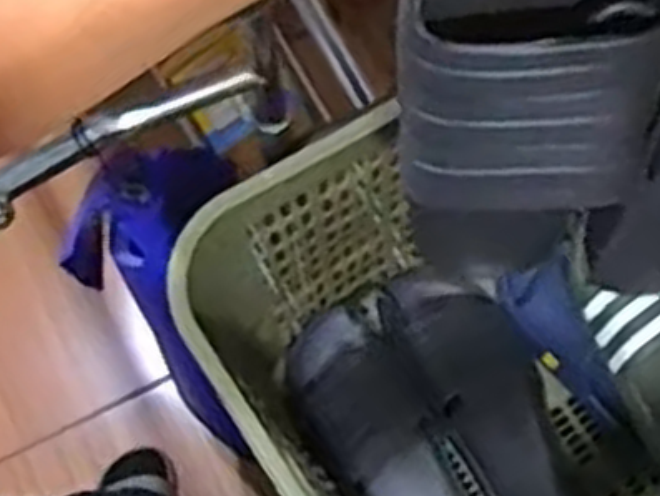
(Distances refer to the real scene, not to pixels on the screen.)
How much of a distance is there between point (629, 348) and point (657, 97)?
545 mm

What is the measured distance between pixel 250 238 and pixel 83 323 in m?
0.911

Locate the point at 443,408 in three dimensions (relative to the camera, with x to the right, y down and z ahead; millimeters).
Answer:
(100, 142, 1021)

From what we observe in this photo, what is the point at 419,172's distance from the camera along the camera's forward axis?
497 millimetres

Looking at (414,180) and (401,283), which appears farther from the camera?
(401,283)

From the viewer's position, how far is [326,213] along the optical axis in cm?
92.8

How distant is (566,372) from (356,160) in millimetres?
313

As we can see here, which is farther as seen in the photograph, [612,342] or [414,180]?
[612,342]

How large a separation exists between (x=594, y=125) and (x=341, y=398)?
56.3 centimetres

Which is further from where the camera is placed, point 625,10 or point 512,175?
point 512,175

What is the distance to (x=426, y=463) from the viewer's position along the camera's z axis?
1032 millimetres

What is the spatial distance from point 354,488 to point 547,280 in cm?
26.4

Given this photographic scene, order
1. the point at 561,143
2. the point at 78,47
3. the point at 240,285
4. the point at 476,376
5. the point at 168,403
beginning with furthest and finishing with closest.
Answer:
the point at 168,403, the point at 476,376, the point at 240,285, the point at 561,143, the point at 78,47

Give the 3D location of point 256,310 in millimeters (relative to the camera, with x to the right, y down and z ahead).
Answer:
(-60, 52, 963)

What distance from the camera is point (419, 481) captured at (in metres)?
1.023

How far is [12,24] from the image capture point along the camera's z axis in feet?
1.342

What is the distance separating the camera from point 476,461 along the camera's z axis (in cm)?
103.5

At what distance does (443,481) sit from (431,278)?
0.628 ft

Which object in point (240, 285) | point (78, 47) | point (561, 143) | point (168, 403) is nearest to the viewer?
point (78, 47)

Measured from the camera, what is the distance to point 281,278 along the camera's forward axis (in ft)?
3.147

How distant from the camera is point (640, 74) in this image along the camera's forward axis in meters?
0.446

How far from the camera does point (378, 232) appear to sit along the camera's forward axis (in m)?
1.022

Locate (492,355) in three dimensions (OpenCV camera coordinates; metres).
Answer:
(0.144, 0.095, 1.021)
